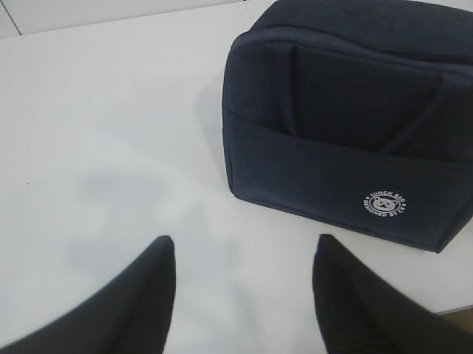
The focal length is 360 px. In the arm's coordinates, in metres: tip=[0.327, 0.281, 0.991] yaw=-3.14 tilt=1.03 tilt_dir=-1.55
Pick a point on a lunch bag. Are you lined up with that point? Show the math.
Lunch bag: pixel (347, 110)
Going straight down, the gripper lands: below the image
Offset right in the image ≈ 0.075 m
Offset up in the image ≈ 0.149 m
Image right, in the arm's axes = (cos(yaw), sin(yaw)) = (cos(-3.14), sin(-3.14)) = (-1.000, -0.002)
Image up, in the arm's axes = (-sin(yaw), cos(yaw)) = (0.002, -1.000)
Move = offset right × image right + offset up × image up = 0.075 × (-1.000, -0.002) + 0.149 × (0.002, -1.000) = (-0.075, -0.149) m
New position = tip + move = (0.327, 0.281) + (-0.075, -0.149) = (0.252, 0.132) m
Distance to move = √((-0.075)² + (-0.149)²) = 0.167 m
Lined up (within 0.02 m)? 0.167 ≥ 0.02, so no
